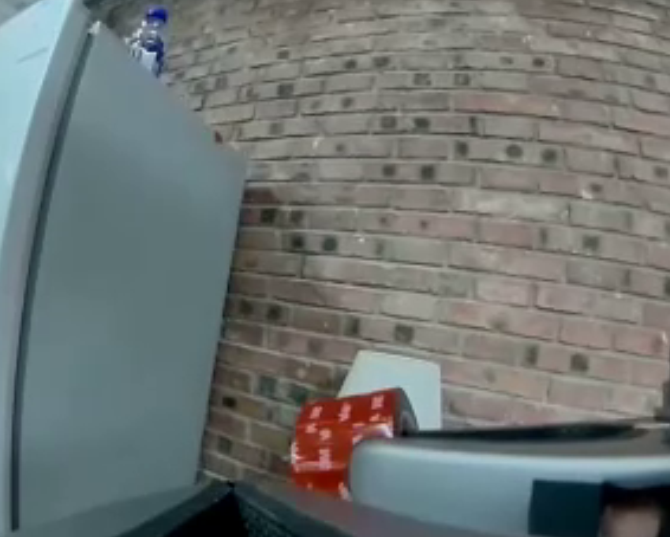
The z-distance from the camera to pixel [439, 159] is 81 centimetres.
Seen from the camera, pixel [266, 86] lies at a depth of 93 centimetres.
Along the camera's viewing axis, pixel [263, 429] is 79 centimetres out.
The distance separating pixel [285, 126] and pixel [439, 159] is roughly 38 centimetres.
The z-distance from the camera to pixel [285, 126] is 90 centimetres.
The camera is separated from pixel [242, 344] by 83 centimetres.
